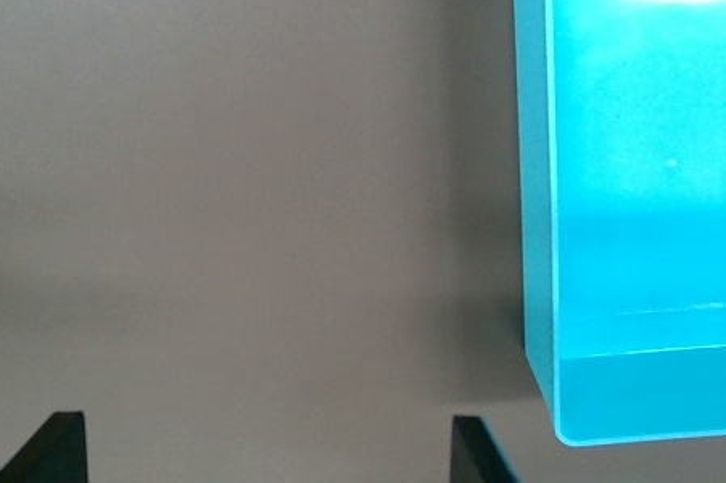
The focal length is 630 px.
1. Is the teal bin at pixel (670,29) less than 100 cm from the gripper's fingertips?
Yes
